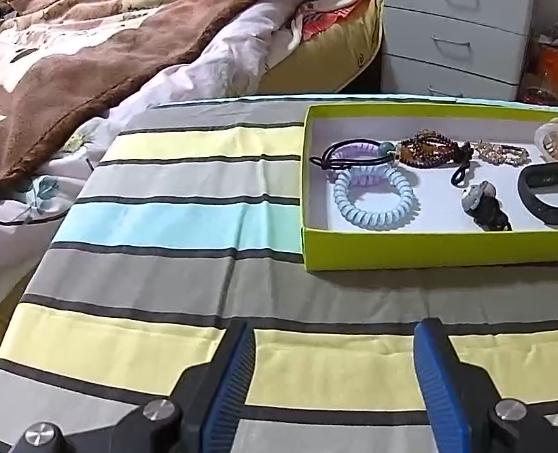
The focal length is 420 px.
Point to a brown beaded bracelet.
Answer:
[430,149]

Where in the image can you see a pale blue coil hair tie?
(374, 200)

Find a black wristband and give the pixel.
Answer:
[554,194]

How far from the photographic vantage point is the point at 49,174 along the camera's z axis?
481 millimetres

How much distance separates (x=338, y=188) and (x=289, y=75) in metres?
0.62

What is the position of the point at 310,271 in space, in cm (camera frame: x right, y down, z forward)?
(1.9, 2.7, 24.9)

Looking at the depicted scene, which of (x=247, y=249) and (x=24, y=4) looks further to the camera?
(x=24, y=4)

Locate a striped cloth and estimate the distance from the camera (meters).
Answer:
(338, 298), 0.234 meters

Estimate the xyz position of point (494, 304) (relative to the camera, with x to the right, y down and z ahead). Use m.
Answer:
(0.123, 0.046, 0.216)

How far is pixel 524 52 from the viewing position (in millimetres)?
824

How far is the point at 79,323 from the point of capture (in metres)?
0.23

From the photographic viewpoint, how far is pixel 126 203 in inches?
12.39

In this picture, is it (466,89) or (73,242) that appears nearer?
(73,242)

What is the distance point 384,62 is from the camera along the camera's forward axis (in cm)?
106.7

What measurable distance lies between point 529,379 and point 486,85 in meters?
0.97

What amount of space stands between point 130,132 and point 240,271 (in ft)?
0.74

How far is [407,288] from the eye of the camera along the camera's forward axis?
232mm

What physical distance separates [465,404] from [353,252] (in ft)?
0.52

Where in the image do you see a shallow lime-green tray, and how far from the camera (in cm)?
[488,244], 22.0 cm

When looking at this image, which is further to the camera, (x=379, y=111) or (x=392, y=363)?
(x=379, y=111)

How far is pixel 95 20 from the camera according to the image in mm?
1042

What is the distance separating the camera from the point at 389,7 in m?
0.95
